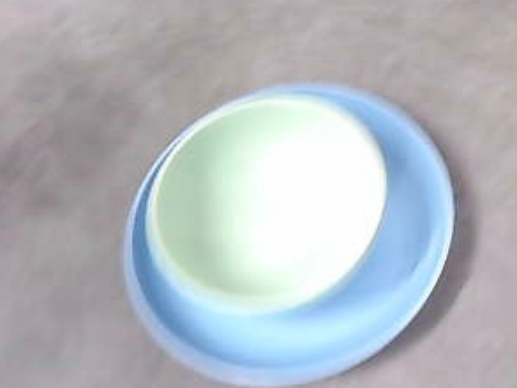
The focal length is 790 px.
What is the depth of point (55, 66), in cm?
58.4
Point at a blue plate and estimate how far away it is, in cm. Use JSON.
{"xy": [309, 343], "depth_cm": 45.9}
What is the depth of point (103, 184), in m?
0.536
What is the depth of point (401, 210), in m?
0.480
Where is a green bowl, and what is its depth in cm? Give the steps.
Pixel: (267, 201)
Edges: (149, 203), (383, 203)
Size in pixels = 383 − 149 = 234 px
Actual size ≈ 13.5 cm
Depth = focal length × actual size ÷ size in pixels = 790 × 13.5 ÷ 234 = 45.6 cm
